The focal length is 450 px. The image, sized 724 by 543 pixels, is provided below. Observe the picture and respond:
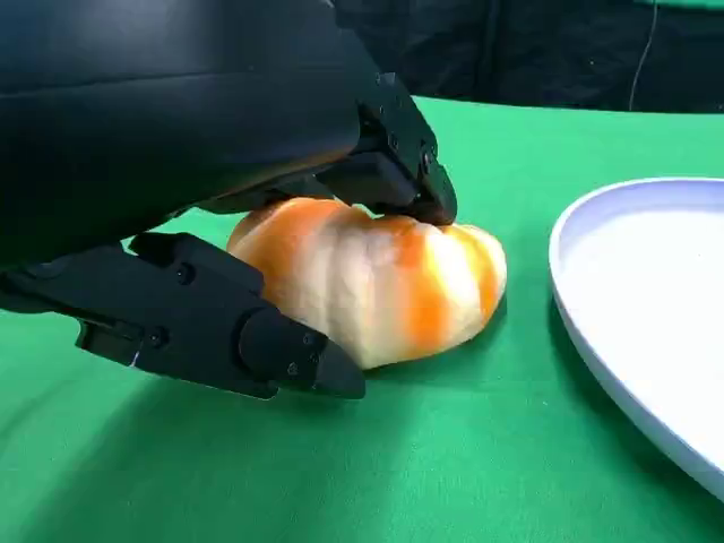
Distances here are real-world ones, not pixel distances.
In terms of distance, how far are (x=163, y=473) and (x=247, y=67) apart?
0.354ft

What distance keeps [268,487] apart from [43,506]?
0.187 feet

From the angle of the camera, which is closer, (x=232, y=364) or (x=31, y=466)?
(x=232, y=364)

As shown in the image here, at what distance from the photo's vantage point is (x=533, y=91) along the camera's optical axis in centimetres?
74.4

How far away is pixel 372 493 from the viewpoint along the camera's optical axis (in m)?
0.12

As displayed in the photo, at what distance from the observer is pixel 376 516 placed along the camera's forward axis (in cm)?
11.0

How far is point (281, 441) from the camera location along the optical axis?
0.13m

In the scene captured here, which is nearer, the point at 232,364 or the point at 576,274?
the point at 232,364

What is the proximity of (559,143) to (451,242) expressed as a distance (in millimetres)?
246

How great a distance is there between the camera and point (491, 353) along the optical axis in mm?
156

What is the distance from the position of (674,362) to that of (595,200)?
7.5 centimetres

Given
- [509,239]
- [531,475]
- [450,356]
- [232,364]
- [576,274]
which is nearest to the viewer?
[232,364]

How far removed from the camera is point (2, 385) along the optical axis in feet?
0.48

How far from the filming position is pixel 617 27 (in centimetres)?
65.9

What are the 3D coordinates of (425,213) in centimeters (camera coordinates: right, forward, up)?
(1.8, 13.9, 1.9)

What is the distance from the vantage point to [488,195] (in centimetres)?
26.3

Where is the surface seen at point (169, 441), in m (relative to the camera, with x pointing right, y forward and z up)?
(-0.058, 0.128, -0.049)
